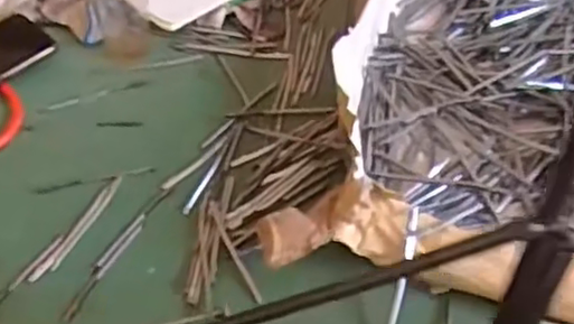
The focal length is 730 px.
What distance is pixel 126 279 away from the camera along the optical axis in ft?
1.771

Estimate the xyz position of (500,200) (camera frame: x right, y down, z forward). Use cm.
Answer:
(16.8, 3.0, 58.6)

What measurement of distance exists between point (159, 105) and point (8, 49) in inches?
6.55

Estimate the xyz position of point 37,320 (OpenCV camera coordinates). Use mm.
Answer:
(-182, 116, 519)

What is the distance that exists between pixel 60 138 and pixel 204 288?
213 millimetres

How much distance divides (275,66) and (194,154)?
0.445ft

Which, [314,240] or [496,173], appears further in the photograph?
[496,173]

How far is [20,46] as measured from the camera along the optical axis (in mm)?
699

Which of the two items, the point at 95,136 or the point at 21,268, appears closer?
the point at 21,268

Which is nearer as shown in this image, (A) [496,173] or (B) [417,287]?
(B) [417,287]

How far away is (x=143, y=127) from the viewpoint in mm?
651

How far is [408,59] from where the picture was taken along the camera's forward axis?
27.40 inches

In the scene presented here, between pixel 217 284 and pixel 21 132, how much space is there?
24.9 centimetres

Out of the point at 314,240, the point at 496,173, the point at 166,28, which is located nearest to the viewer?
the point at 314,240

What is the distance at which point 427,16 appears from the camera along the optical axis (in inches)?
29.51

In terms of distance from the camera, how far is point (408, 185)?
23.66 inches

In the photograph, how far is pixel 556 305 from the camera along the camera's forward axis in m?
0.495

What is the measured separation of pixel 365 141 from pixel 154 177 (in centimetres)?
18.4

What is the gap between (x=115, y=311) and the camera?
524 mm

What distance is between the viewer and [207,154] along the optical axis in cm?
63.0

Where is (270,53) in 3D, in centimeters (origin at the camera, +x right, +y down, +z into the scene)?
(-1.7, -10.8, 72.3)

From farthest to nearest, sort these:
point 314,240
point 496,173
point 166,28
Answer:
point 166,28, point 496,173, point 314,240

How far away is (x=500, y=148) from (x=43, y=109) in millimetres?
413
